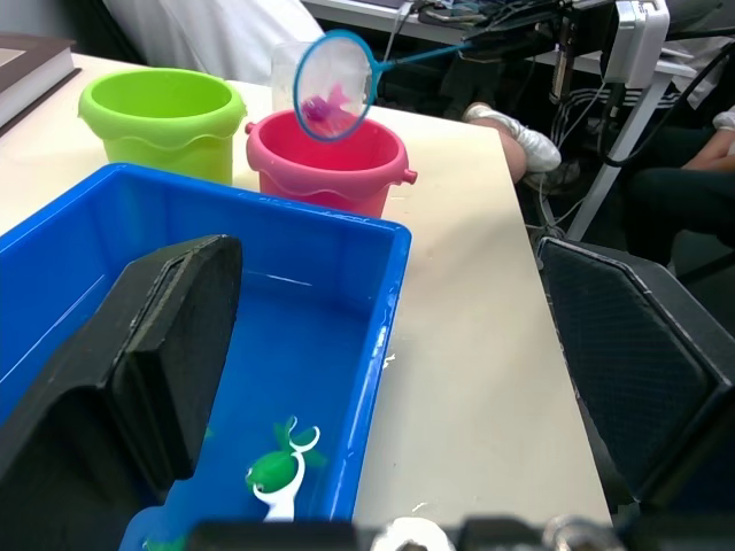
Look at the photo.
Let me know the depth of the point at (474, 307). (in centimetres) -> about 34.4 cm
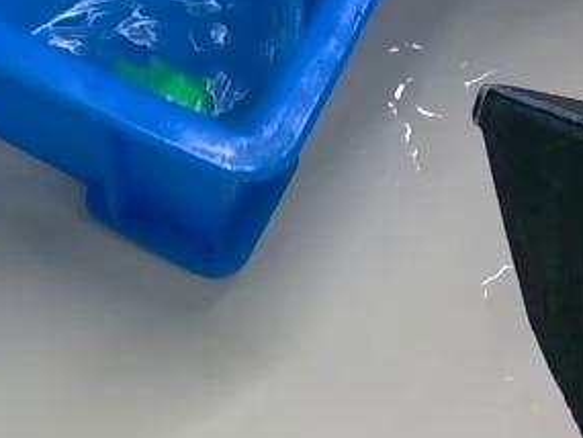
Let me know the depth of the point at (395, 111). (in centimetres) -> about 24.4 cm
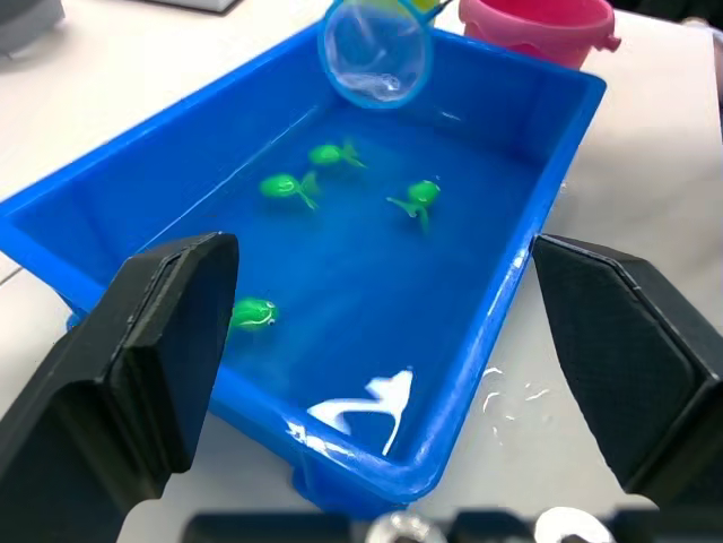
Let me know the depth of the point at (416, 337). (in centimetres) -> about 21.5 cm
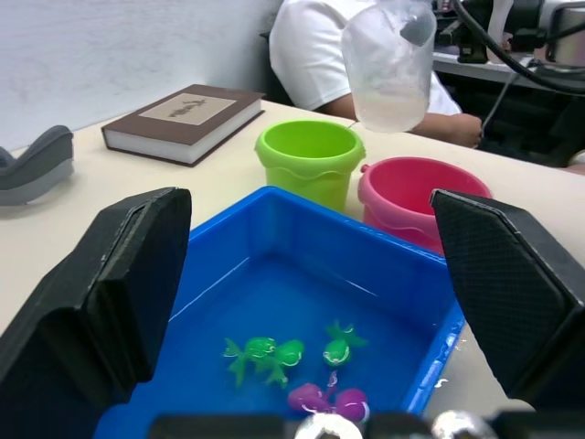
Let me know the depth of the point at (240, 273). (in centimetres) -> about 32.0 cm
